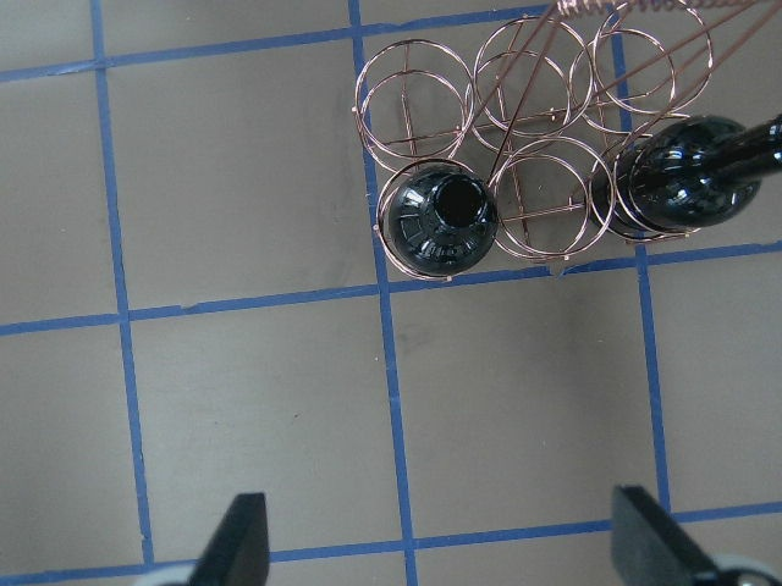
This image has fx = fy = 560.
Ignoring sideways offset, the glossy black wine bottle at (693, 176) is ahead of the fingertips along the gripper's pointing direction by 196 millimetres.
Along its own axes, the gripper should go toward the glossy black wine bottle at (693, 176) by 171 millimetres right and 113 millimetres up.
